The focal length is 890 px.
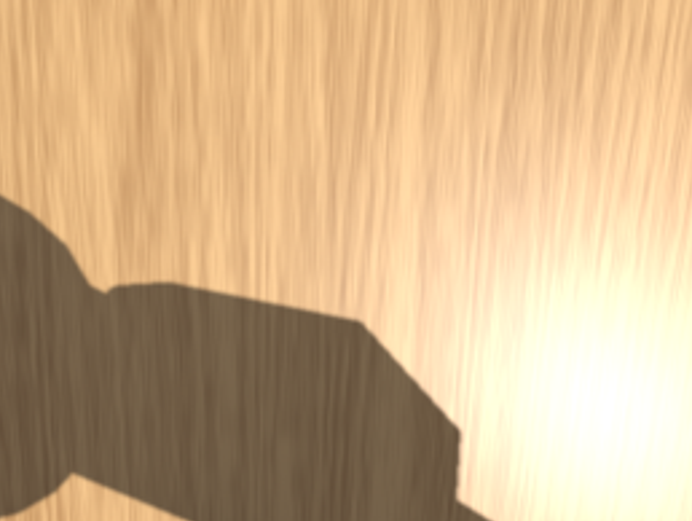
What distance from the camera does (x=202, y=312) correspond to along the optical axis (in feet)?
0.469

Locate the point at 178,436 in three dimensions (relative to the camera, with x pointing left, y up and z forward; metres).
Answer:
(0.028, -0.030, 0.147)

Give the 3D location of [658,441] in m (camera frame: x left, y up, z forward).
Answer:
(-0.056, -0.033, 0.161)

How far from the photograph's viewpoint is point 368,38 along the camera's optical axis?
0.139 meters

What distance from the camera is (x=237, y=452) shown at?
0.149 m

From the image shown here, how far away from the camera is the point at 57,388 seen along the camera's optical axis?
0.142 meters

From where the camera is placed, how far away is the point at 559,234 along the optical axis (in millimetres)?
150

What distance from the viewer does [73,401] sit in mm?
142

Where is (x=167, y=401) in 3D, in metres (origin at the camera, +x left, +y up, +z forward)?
(0.030, -0.023, 0.145)

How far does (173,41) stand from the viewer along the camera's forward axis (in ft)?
0.440

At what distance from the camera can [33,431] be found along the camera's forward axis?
0.142 m

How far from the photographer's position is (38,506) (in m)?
0.145
